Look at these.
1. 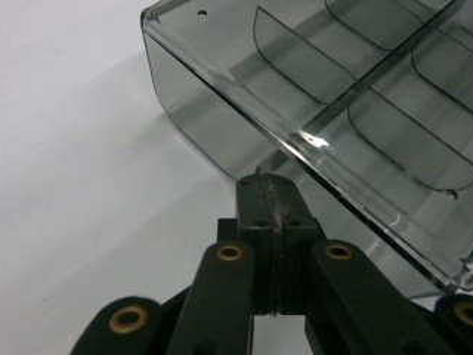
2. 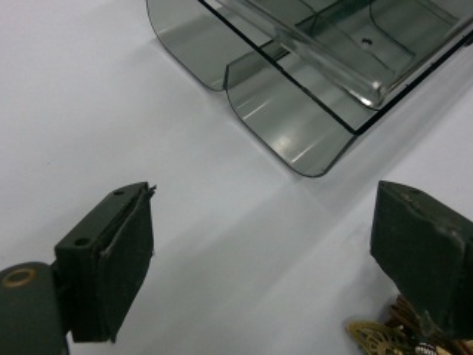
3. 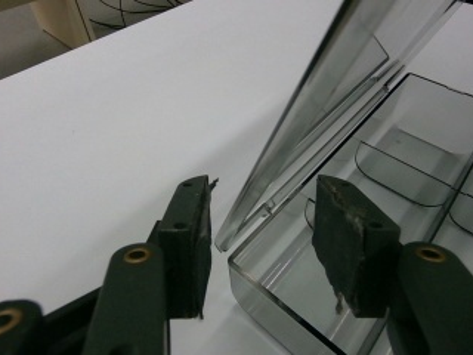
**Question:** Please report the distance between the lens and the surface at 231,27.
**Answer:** 0.370 m

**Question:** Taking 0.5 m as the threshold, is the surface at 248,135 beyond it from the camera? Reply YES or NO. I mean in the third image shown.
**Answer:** NO

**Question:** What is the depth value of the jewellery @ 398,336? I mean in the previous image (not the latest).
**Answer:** 0.117 m

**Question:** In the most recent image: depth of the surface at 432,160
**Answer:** 0.224 m

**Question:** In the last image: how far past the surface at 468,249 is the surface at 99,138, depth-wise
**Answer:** 0.065 m

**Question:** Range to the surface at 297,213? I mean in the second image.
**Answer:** 0.139 m

